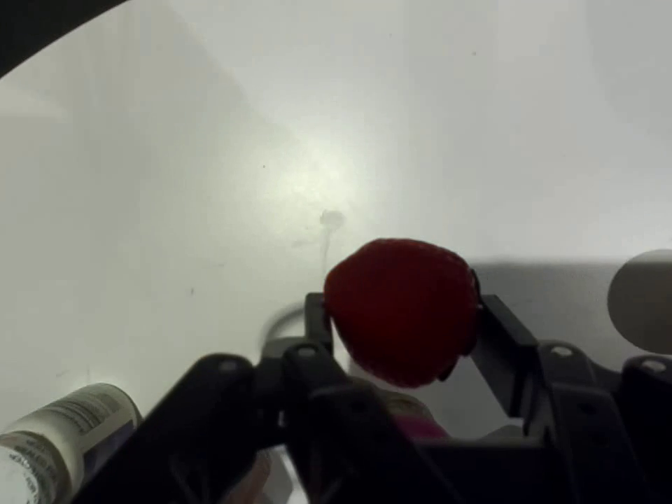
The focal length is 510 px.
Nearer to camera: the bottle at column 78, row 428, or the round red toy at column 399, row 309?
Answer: The round red toy
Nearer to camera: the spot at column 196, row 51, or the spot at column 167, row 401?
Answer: The spot at column 167, row 401
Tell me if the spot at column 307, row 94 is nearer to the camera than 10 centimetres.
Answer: No
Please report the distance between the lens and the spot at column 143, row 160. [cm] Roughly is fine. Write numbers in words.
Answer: Twenty-nine centimetres
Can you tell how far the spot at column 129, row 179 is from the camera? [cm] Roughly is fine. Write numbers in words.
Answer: Twenty-nine centimetres
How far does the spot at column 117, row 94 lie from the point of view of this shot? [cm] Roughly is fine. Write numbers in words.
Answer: Twenty-nine centimetres
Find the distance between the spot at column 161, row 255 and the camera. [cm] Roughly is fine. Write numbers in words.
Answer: Twenty-nine centimetres
